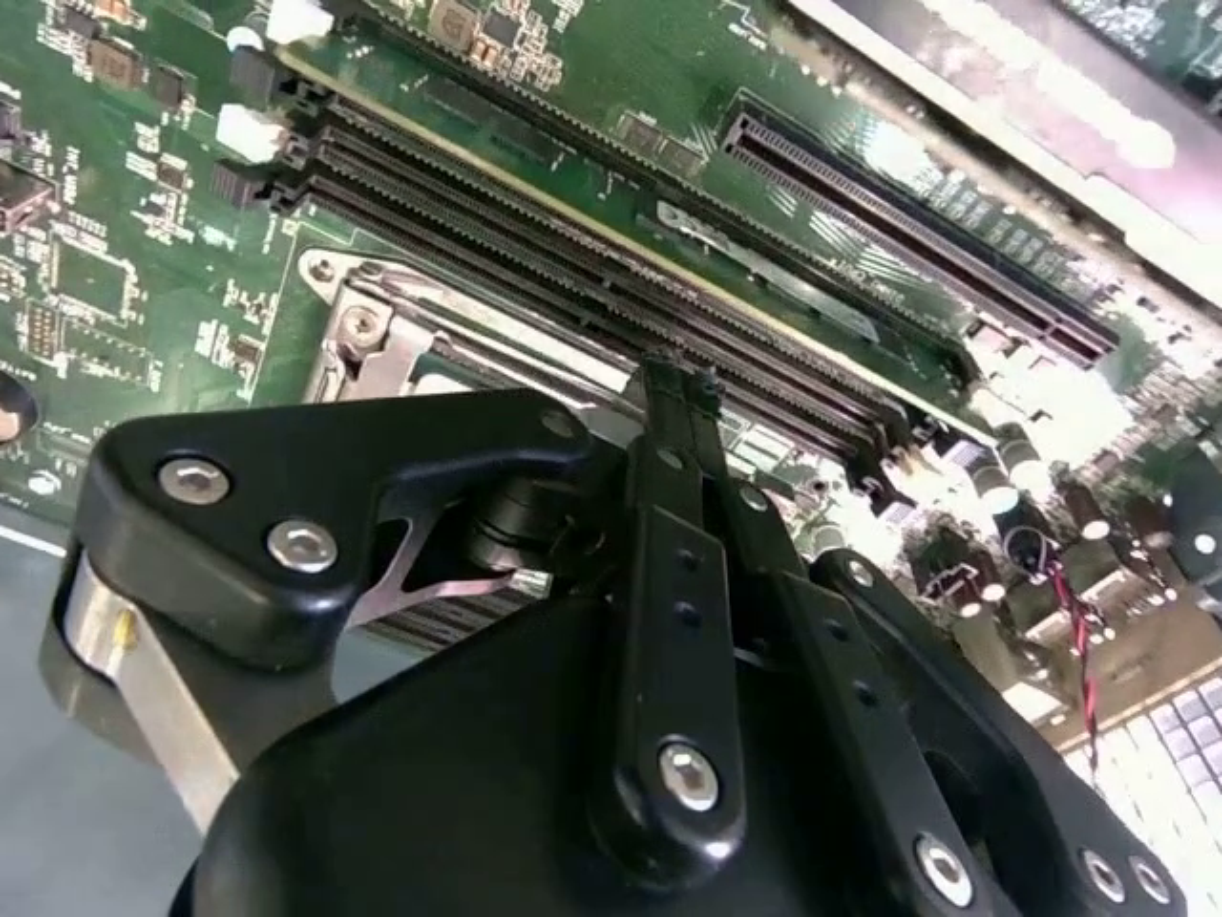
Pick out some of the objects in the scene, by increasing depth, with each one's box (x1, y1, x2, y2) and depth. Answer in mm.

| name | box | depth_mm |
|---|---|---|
| green motherboard | [0, 0, 1222, 522] | 166 |
| red and black wire | [1048, 564, 1100, 783] | 174 |

